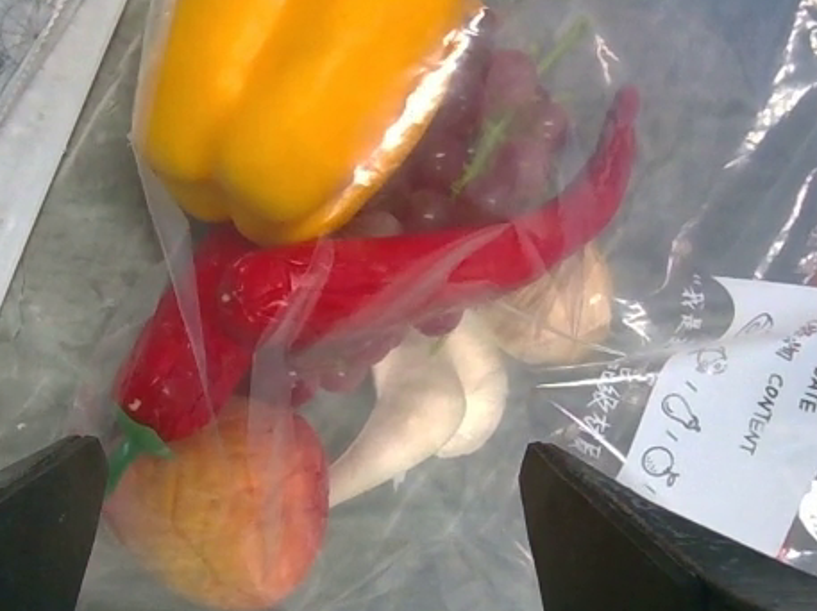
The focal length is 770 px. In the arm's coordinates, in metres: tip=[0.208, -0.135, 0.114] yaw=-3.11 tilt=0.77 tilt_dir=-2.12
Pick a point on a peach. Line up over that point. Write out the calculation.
Peach: at (218, 506)
Spot straight below the gripper: (218, 379)
Gap right in the picture ≈ -0.001 m
Gap up in the picture ≈ -0.035 m
Picture right, in the arm's axes = (cos(yaw), sin(yaw)) = (cos(-3.11), sin(-3.11)) = (-1.000, -0.032)
Picture up, in the arm's axes = (-sin(yaw), cos(yaw)) = (0.032, -1.000)
Move = gap right · picture right + gap up · picture up = -0.001 · (-1.000, -0.032) + (-0.035) · (0.032, -1.000) = (0.000, 0.035) m
Goal = tip + move = (0.208, -0.135) + (0.000, 0.035) = (0.208, -0.100) m
Length of the move = √(0.000² + 0.035²) = 0.035 m
Already lined up (within 0.02 m)? 0.035 ≥ 0.02, so no
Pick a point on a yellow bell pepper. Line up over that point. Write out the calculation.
Yellow bell pepper: at (303, 47)
Spot straight below the gripper: (218, 379)
Gap right in the picture ≈ 0.014 m
Gap up in the picture ≈ 0.077 m
Picture right, in the arm's axes = (cos(yaw), sin(yaw)) = (cos(-3.11), sin(-3.11)) = (-1.000, -0.032)
Picture up, in the arm's axes = (-sin(yaw), cos(yaw)) = (0.032, -1.000)
Move = gap right · picture right + gap up · picture up = 0.014 · (-1.000, -0.032) + 0.077 · (0.032, -1.000) = (-0.012, -0.077) m
Goal = tip + move = (0.208, -0.135) + (-0.012, -0.077) = (0.196, -0.212) m
Length of the move = √((-0.012)² + (-0.077)²) = 0.078 m
Already lined up (within 0.02 m)? 0.078 ≥ 0.02, so no
